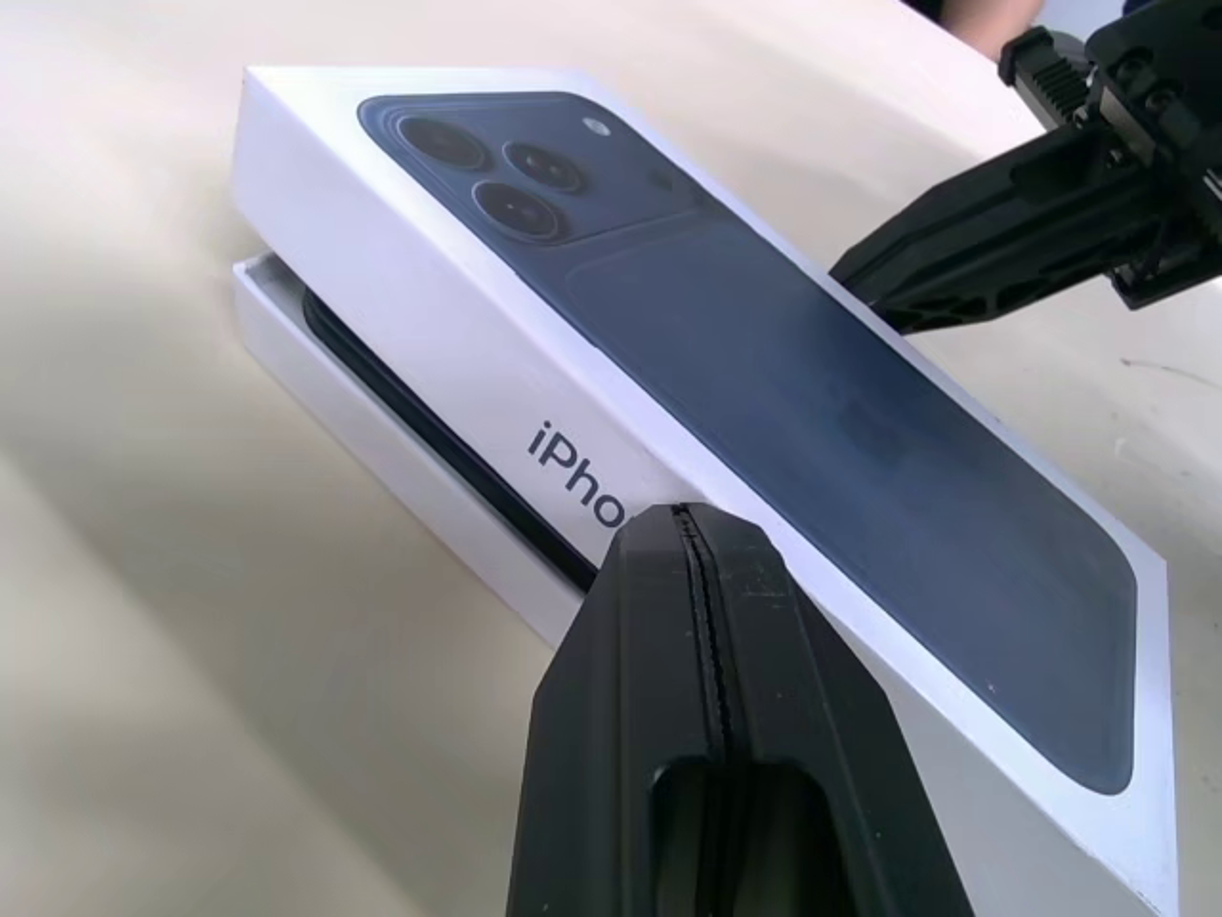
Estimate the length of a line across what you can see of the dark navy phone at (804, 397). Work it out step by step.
True size ≈ 14.9 cm
Opposite edges: (473, 96), (1132, 695)
Apparent size = √((1132 - 473)² + (695 - 96)²) = 891 px
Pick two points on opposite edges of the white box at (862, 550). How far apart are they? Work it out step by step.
True size ≈ 16.6 cm
Opposite edges: (325, 68), (1175, 831)
Apparent size = √((1175 - 325)² + (831 - 68)²) = 1142 px
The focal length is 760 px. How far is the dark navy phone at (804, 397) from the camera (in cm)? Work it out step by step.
Depth = focal length × true size / apparent size = 760 × 14.9 / 891 = 12.7 cm
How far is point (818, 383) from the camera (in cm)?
13.1
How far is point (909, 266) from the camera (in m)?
0.169
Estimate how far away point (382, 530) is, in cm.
13.1
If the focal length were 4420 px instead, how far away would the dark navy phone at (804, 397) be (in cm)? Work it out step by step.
Depth = focal length × true size / apparent size = 4420 × 14.9 / 891 = 73.9 cm
